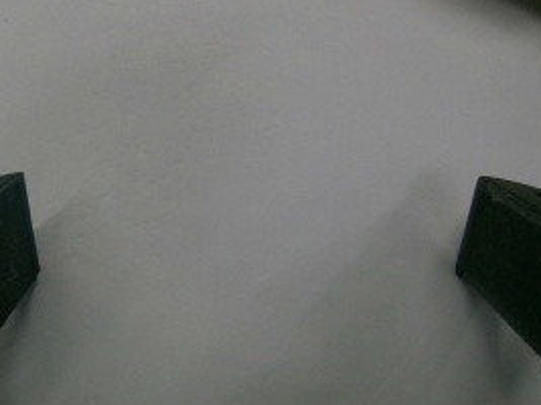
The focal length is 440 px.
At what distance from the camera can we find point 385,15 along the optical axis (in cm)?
13.5

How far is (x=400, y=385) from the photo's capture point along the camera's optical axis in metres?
0.092

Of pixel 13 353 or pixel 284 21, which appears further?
pixel 284 21

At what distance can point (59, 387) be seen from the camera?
8.2 centimetres

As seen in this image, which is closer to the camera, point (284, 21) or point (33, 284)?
point (33, 284)

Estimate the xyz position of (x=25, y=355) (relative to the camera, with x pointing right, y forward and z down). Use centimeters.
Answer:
(-5.0, 8.4, 3.1)

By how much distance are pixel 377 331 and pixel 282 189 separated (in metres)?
0.038

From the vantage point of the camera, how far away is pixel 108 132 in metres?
0.107

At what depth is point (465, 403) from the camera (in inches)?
3.65

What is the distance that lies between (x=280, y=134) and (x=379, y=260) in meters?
0.039

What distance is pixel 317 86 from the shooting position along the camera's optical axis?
121 millimetres

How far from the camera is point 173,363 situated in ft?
0.287

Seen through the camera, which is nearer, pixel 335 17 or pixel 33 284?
pixel 33 284

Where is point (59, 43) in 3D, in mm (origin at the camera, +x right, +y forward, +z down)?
(-58, 116, -44)

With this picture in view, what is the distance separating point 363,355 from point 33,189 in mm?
83

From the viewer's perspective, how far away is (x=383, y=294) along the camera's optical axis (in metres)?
0.100

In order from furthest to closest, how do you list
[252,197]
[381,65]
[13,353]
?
[381,65] → [252,197] → [13,353]

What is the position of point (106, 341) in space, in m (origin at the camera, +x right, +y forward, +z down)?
(-0.034, 0.087, 0.029)

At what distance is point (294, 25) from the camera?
0.129 m

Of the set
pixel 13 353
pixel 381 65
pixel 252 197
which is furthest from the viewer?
pixel 381 65

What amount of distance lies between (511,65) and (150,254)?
4.46 inches

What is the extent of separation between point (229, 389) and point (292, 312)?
20mm
